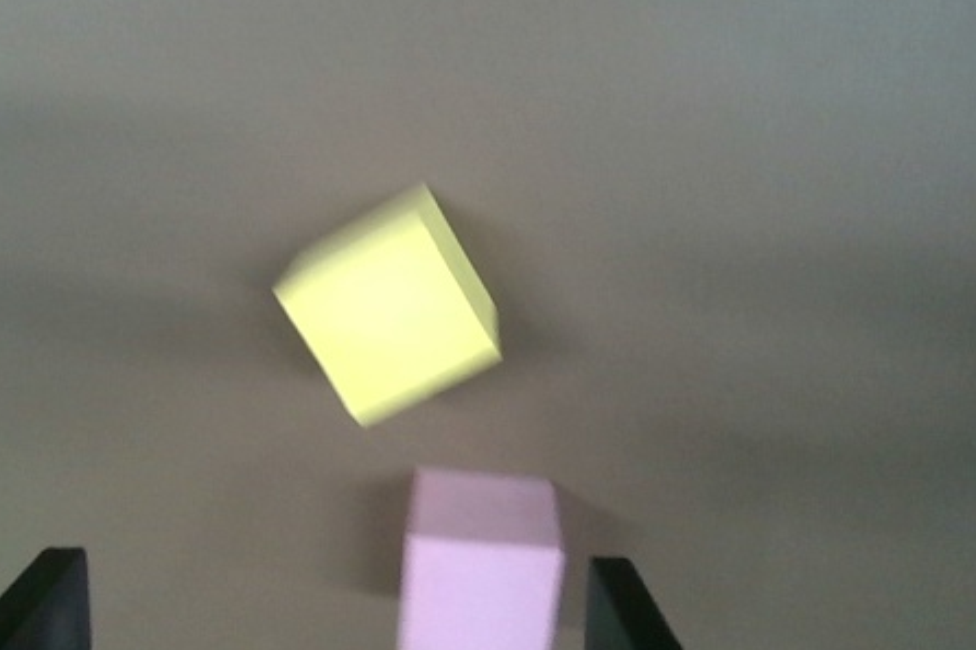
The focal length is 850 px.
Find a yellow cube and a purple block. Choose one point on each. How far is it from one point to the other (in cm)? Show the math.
Yellow cube: pixel (388, 300), depth ≈ 31.9 cm
Purple block: pixel (484, 552), depth ≈ 34.6 cm
Difference in the image plane ≈ 11.1 cm
Depth difference = 34.6 - 31.9 = 2.7 cm
Straight-line distance = √(difference in the image plane² + depth difference²) = √(11.1² + 2.7²) = 11.4 cm
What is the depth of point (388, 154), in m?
0.362
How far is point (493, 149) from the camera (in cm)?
35.7
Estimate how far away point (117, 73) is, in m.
0.363
